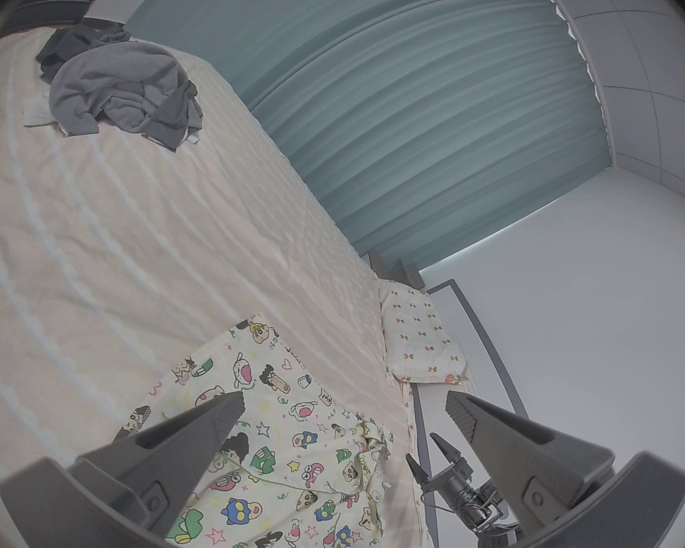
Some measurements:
(1) Is the distance from the camera to the spot at pixel <504, 140> smaller than the distance from the camera to the spot at pixel <287, 394>?
Solution: No.
(2) Give the 3D distance separating the spot at pixel <504, 140> and the spot at pixel <451, 167>. Answer in a sentence.
Solution: A string stretched from the spot at pixel <504, 140> to the spot at pixel <451, 167> would measure 17.7 inches.
(3) Which is nearer to us in this shot, the spot at pixel <405, 426> or the spot at pixel <451, 167>? Answer in a sentence.
Solution: Between the spot at pixel <405, 426> and the spot at pixel <451, 167>, the one more in the foreground is the spot at pixel <405, 426>.
(4) Compute the norm of the vector from the spot at pixel <327, 91> to the spot at pixel <202, 465>. Answer in a sentence.
Solution: As the crow flies, the spot at pixel <327, 91> to the spot at pixel <202, 465> is 61.1 inches.
(5) between the spot at pixel <248, 119> and the spot at pixel <327, 91> which is further from camera
Answer in a sentence.
Solution: Of the two, the spot at pixel <248, 119> and the spot at pixel <327, 91>, the farther is the spot at pixel <327, 91>.
